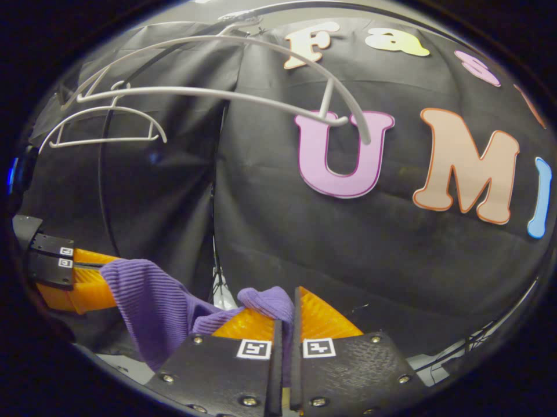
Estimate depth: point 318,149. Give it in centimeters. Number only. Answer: 52.9
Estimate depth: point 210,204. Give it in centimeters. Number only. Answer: 78.2
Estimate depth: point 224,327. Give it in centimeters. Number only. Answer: 7.9
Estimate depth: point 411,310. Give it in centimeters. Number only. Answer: 40.4
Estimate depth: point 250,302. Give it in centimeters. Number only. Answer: 10.1
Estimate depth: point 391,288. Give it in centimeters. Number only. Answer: 44.5
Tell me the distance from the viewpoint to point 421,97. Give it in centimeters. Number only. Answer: 29.9
